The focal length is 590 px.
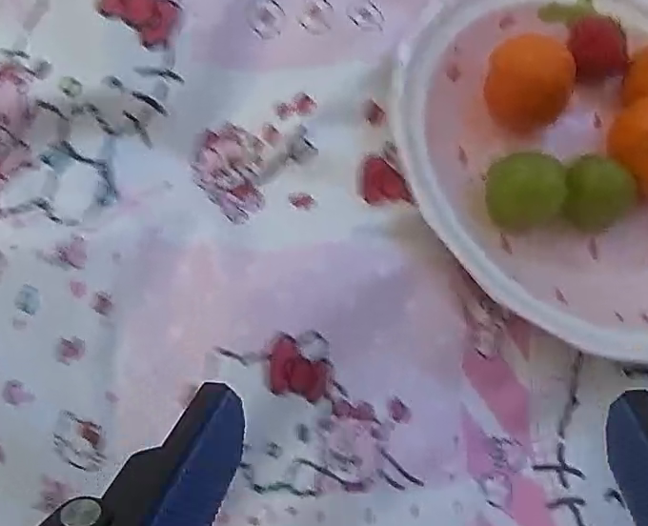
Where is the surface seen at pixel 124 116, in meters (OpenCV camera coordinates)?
(-0.084, -0.058, 0.227)

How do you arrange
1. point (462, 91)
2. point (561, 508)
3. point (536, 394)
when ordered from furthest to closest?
point (462, 91) > point (536, 394) > point (561, 508)

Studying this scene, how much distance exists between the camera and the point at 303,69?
24.1cm

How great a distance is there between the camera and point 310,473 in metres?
0.181

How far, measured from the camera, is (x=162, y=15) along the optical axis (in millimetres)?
229

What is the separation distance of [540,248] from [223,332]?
12.8 centimetres

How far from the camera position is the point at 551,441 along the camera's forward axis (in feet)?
0.638

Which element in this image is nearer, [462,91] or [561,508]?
[561,508]

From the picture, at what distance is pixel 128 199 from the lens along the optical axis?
215 mm

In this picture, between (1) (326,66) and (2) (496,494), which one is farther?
(1) (326,66)

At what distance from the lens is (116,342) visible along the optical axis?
0.186m

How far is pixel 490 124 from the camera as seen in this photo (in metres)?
0.244

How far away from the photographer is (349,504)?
0.584 ft

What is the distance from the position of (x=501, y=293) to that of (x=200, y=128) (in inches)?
5.44

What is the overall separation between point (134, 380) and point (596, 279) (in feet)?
0.589

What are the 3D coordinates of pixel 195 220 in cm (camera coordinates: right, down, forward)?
(-4.7, -1.5, 20.9)

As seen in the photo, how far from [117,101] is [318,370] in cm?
13.5

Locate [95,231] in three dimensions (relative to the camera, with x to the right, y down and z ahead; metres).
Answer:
(-0.081, -0.011, 0.197)

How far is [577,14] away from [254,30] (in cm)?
16.0

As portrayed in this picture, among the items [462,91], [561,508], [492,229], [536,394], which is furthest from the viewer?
[462,91]

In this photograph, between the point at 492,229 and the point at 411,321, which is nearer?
the point at 411,321

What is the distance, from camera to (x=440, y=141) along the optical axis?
0.232 m

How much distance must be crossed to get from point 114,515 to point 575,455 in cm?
16.9
